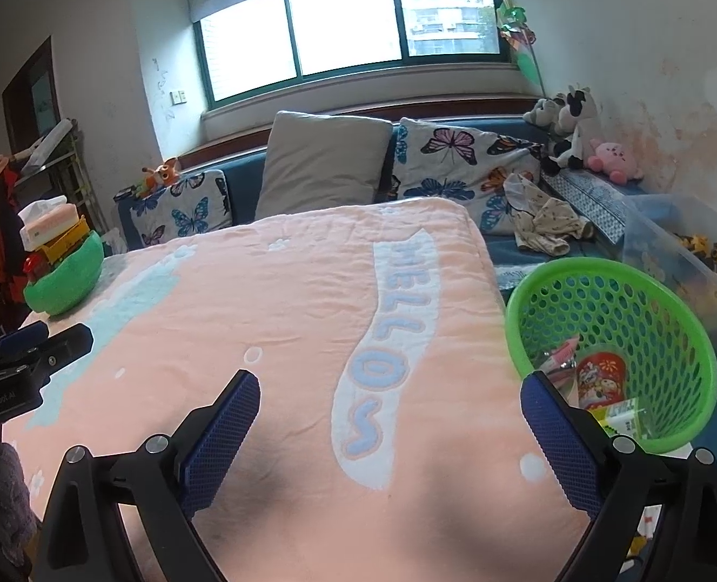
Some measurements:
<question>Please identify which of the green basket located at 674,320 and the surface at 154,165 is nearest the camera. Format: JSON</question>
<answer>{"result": "green basket located at 674,320"}</answer>
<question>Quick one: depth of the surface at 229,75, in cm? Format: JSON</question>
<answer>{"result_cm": 180.5}</answer>
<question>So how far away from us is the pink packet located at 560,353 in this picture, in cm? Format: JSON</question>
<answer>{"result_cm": 38.3}</answer>
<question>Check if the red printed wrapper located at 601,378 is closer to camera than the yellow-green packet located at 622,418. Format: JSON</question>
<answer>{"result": false}</answer>
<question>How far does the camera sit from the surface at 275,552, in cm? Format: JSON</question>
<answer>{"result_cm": 18.0}</answer>
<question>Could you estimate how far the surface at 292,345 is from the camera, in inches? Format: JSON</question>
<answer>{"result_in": 14.3}</answer>
